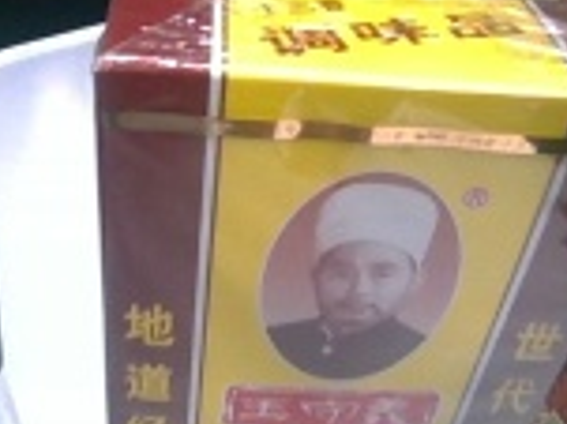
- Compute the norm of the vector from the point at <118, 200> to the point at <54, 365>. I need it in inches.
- It comes to 6.2 in.
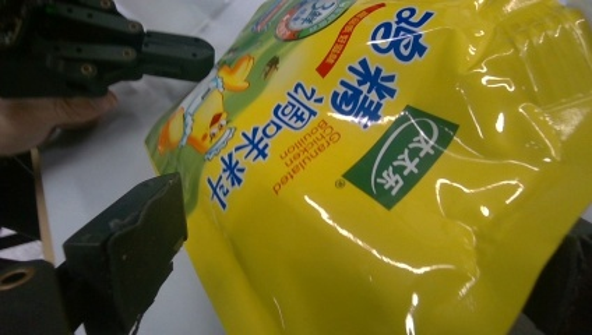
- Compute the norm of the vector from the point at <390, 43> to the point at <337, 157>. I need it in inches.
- It comes to 1.8 in.
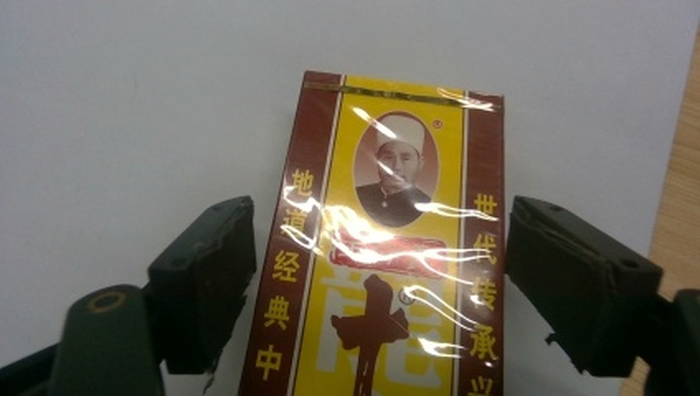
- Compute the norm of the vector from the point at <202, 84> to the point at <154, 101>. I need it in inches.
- It comes to 0.7 in.
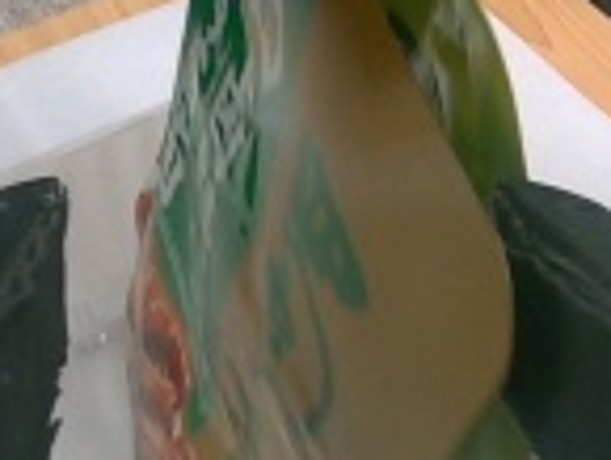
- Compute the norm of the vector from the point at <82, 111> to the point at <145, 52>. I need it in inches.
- It comes to 1.8 in.
